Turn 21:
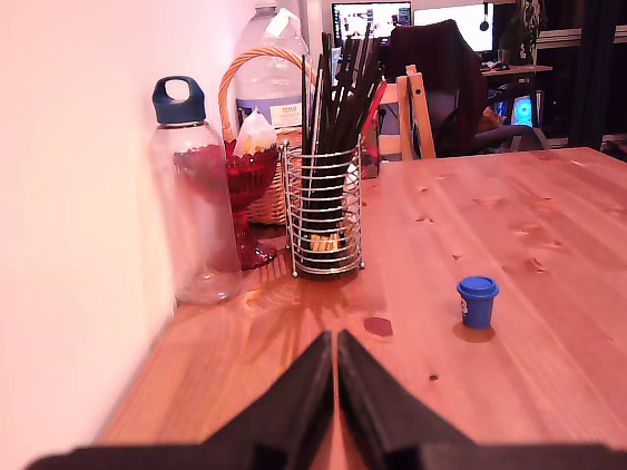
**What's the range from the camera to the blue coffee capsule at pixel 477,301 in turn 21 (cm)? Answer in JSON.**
{"value_cm": 48.9}

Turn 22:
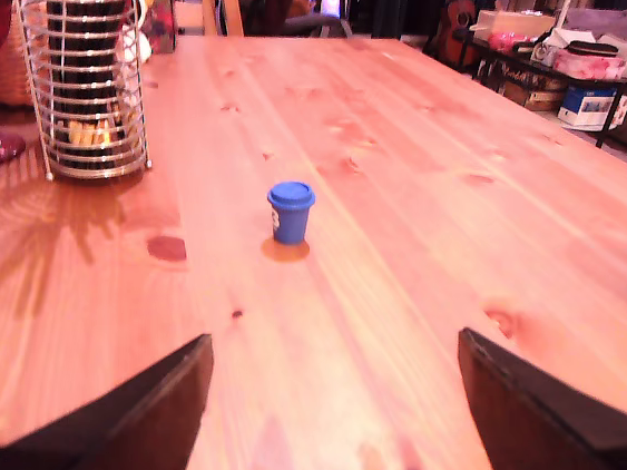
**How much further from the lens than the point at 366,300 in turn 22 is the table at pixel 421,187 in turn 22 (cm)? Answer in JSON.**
{"value_cm": 15.2}

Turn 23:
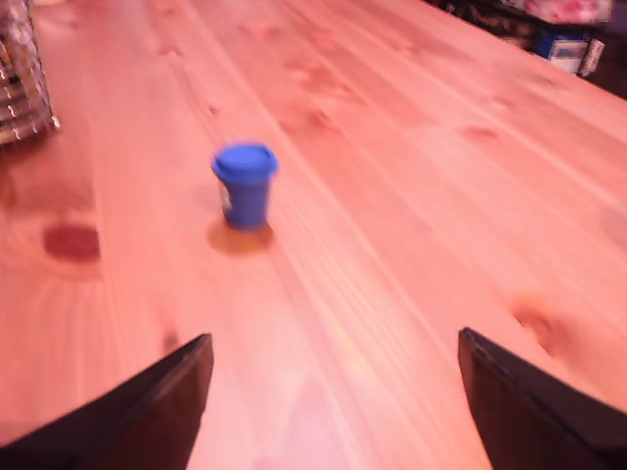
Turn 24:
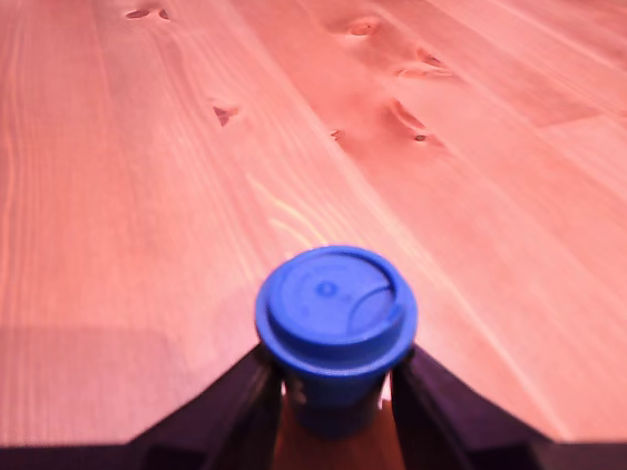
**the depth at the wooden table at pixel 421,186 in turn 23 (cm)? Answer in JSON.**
{"value_cm": 34.7}

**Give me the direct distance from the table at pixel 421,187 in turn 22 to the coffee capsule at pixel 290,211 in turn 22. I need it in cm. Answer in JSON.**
{"value_cm": 17.9}

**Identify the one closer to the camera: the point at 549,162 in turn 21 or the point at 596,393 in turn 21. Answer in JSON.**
{"value": "point at 596,393 in turn 21"}

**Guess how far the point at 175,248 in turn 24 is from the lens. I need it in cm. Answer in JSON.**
{"value_cm": 17.9}

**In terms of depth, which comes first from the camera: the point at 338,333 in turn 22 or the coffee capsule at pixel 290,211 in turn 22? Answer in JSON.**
{"value": "point at 338,333 in turn 22"}

